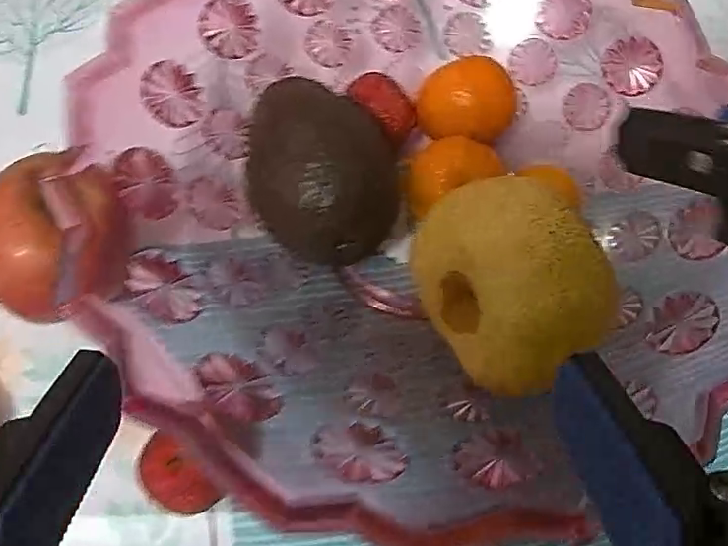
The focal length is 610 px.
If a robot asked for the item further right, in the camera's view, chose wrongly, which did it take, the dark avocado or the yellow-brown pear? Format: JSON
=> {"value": "the dark avocado"}
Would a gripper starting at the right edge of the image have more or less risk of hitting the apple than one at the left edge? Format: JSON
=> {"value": "less"}
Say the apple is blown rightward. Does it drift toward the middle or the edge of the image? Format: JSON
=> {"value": "the middle"}
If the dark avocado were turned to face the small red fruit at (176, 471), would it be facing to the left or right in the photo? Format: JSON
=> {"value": "left"}
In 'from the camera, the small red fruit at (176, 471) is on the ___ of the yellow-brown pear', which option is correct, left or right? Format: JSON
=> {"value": "left"}
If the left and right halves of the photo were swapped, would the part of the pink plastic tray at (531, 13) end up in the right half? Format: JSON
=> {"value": "no"}
